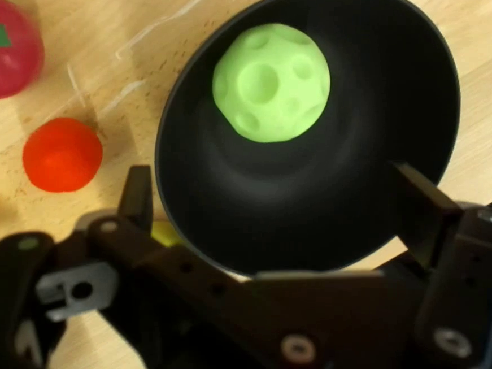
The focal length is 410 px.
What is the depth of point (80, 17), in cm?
23.7
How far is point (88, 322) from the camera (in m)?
0.331
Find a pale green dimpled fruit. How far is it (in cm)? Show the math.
Position in the image: (271, 77)
Endpoints: (237, 38), (308, 128)
Apparent size = √((308 - 237)² + (128 - 38)²) = 115 px
True size ≈ 6.2 cm
Depth = focal length × true size / apparent size = 410 × 6.2 / 115 = 22.1 cm
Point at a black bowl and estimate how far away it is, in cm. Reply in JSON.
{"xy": [278, 205], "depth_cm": 29.8}
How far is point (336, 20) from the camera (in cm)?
23.3
